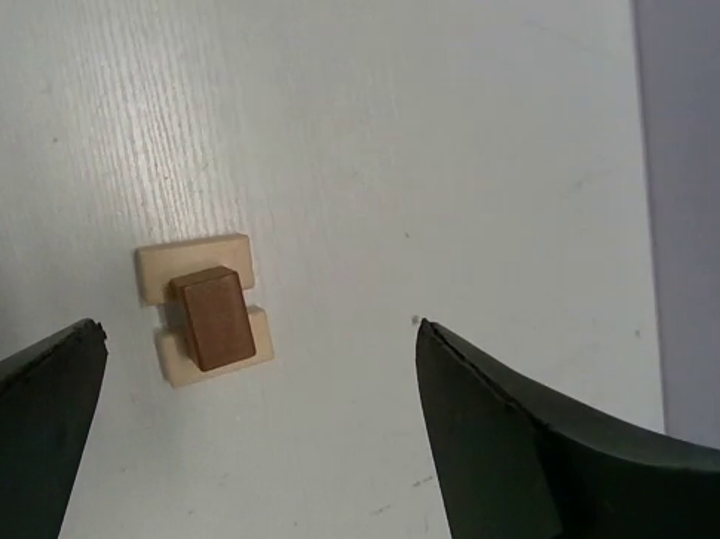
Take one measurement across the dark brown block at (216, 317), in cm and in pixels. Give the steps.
True span ≈ 3.0 cm
Opposite edges: (186, 325), (245, 310)
Apparent span = √((245 − 186)² + (325 − 310)²) = 61 px
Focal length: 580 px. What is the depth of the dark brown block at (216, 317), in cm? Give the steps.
Distance from the camera = focal length × true span / apparent span = 580 × 3.0 / 61 = 28.5 cm
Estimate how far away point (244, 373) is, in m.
0.340
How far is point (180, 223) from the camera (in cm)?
31.8
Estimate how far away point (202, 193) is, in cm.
32.1
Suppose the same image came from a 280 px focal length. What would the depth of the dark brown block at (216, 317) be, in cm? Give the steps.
Distance from the camera = focal length × true span / apparent span = 280 × 3.0 / 61 = 13.8 cm
